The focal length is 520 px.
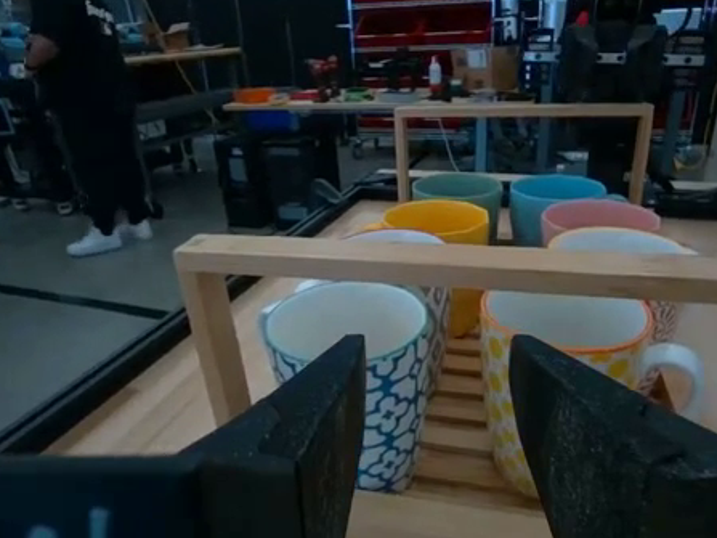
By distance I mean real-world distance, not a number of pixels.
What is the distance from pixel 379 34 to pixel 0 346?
10.281 feet

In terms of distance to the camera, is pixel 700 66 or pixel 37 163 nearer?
pixel 700 66

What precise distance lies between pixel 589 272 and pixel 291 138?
3.415 meters

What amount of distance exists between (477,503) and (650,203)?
21.06 inches

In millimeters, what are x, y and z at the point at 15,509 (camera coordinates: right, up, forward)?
(-23, -16, 36)

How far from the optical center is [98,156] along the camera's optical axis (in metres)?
2.832

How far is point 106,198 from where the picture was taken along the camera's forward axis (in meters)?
2.979

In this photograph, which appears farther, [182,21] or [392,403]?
[182,21]

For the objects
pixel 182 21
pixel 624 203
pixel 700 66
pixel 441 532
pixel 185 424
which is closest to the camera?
pixel 441 532

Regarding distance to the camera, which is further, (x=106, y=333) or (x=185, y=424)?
(x=106, y=333)

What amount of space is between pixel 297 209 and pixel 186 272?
3341 millimetres

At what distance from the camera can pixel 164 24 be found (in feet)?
15.064

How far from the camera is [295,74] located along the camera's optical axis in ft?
14.289

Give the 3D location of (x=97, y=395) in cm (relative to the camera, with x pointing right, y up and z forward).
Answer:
(-19.5, -9.5, 40.3)

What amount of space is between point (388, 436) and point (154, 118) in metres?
3.986

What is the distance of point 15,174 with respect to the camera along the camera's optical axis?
13.208ft

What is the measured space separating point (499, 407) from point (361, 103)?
3.119m

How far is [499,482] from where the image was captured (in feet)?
0.975

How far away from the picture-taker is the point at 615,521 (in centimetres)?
6.4

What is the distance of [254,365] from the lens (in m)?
0.433

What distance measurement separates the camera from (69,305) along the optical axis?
2483 millimetres

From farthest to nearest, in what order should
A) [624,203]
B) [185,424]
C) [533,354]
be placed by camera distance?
[624,203] → [185,424] → [533,354]

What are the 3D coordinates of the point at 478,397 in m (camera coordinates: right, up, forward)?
(0.087, -0.092, 0.366)
